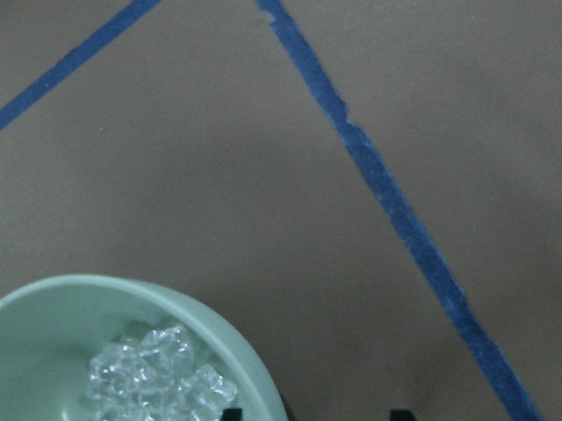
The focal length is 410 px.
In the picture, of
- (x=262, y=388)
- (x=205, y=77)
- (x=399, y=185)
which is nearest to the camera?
(x=262, y=388)

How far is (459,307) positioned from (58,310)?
14.7 cm

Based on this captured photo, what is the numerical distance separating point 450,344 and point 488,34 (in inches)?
4.64

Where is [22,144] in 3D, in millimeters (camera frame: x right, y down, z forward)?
(-133, -33, 207)

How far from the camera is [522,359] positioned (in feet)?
0.48

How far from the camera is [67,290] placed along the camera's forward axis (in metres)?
0.14

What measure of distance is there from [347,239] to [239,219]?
1.85 inches

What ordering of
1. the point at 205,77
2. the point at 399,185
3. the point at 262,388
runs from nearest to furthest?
the point at 262,388
the point at 399,185
the point at 205,77

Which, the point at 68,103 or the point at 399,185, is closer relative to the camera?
the point at 399,185

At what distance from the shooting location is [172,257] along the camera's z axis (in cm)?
18.3

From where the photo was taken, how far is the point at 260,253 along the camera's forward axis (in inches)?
6.79

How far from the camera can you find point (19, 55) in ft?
0.69

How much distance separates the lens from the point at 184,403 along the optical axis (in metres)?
0.17

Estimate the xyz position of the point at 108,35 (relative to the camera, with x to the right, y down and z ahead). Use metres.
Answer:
(-0.084, -0.084, 0.197)

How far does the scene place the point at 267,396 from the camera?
14.0 cm

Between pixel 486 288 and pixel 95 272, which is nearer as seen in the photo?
pixel 486 288

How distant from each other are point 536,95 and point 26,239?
0.24 metres

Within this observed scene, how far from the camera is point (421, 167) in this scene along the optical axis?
6.19 inches

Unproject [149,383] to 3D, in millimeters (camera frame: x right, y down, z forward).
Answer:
(-56, 74, 171)

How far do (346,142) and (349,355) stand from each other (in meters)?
0.09

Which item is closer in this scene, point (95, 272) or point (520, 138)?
point (520, 138)

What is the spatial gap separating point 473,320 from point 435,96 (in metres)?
0.09

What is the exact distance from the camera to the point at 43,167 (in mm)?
203
